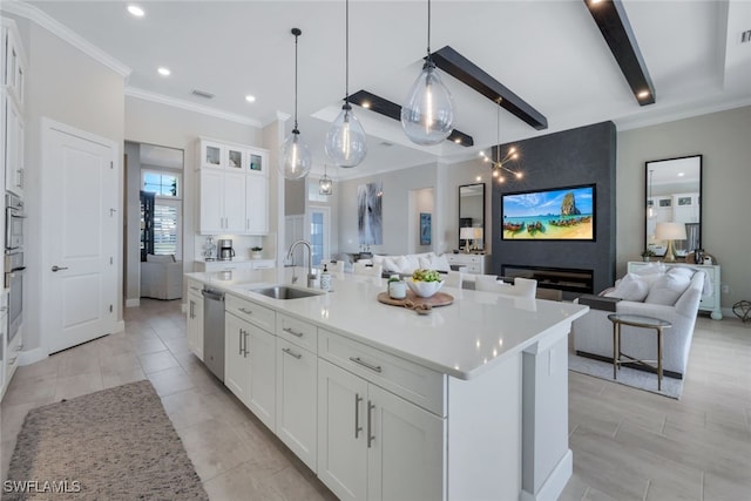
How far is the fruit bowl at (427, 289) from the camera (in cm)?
197.1
